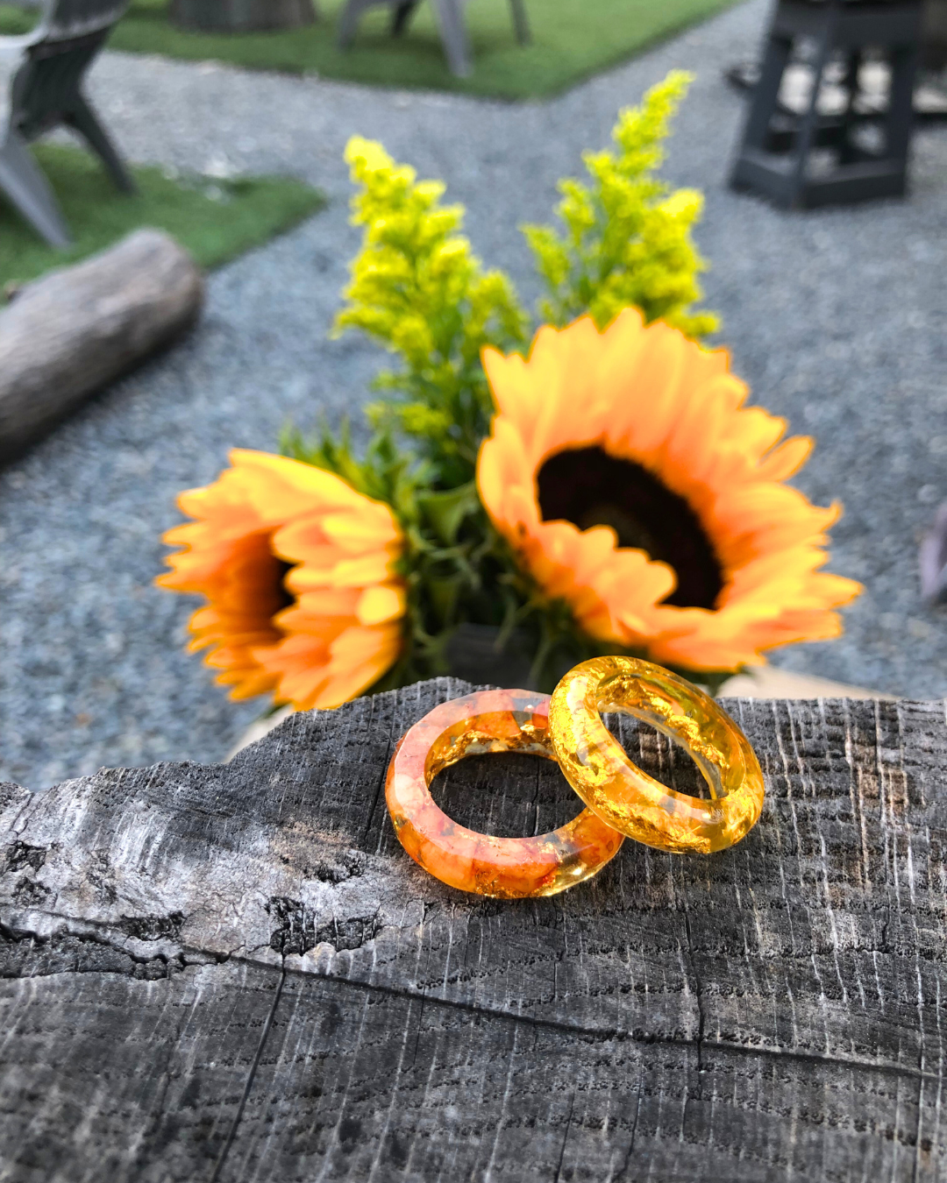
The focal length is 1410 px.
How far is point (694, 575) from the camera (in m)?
0.191
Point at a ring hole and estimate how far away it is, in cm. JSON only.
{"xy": [506, 795], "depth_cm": 15.5}
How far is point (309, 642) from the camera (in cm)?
18.1
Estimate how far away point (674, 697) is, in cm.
15.5
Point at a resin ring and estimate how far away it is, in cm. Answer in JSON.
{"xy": [470, 846], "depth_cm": 14.1}
